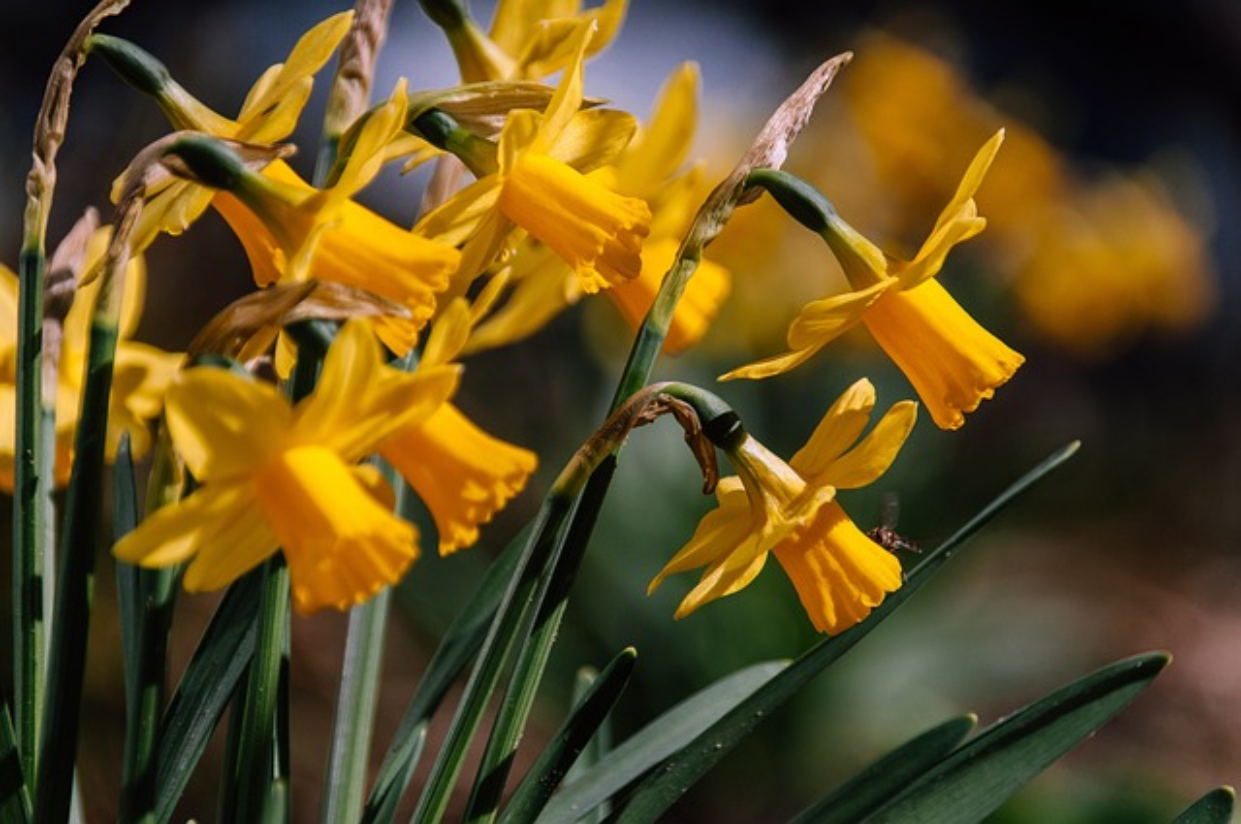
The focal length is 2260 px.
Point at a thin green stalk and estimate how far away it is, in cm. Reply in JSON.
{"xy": [31, 507], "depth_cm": 38.2}
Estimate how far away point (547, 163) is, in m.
0.38
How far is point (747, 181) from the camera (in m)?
0.37
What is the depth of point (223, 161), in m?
0.34
